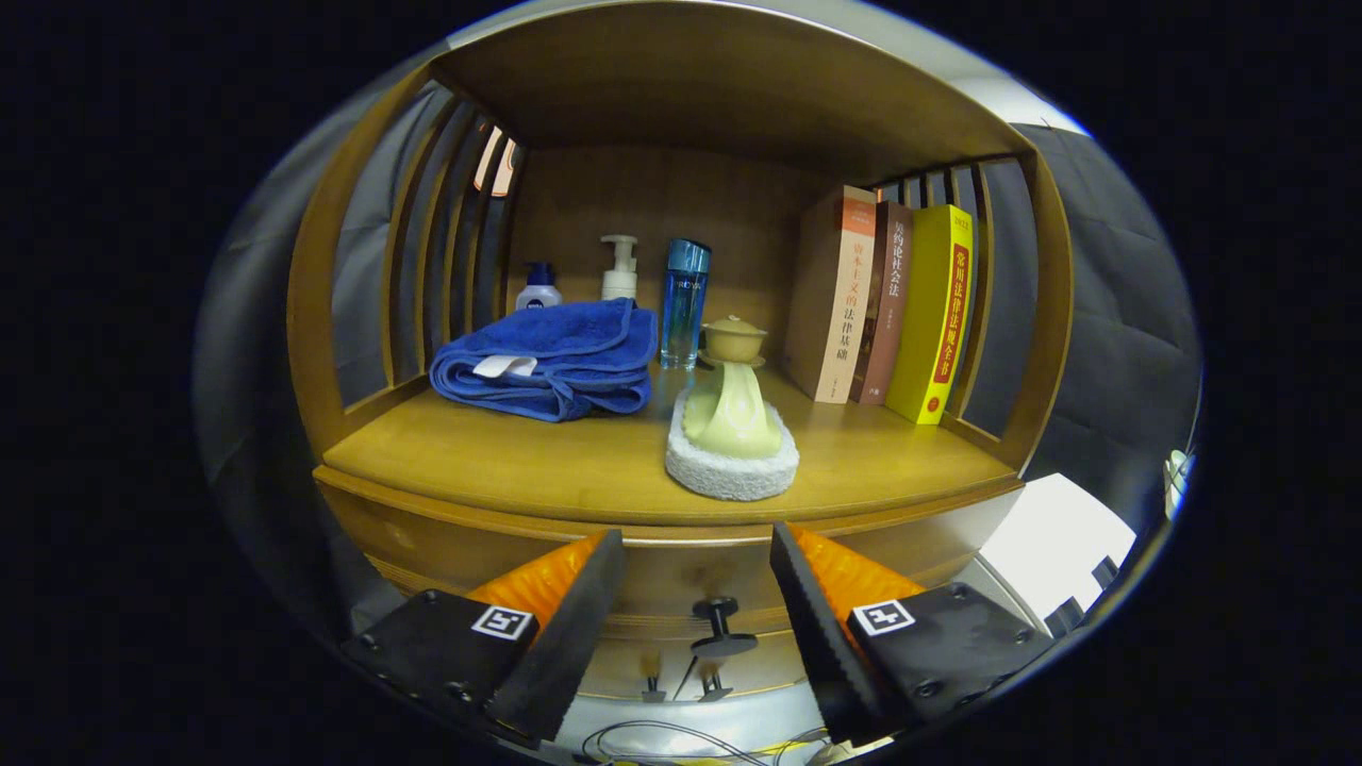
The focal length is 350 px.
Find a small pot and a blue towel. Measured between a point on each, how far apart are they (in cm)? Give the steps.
Small pot: pixel (735, 336), depth ≈ 41.0 cm
Blue towel: pixel (588, 342), depth ≈ 26.6 cm
Gap in the image plane ≈ 13.9 cm
Depth gap = 41.0 - 26.6 = 14.4 cm
Straight-line distance = sqrt(gap in the image plane^2 + depth gap^2) = sqrt(13.9^2 + 14.4^2) = 20.0 cm
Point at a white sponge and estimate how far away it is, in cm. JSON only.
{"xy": [726, 477], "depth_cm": 17.0}
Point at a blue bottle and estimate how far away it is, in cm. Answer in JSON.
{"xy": [687, 253], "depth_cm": 38.6}
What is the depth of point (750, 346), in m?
0.419
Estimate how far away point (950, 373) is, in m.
0.297
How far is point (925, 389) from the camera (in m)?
0.304
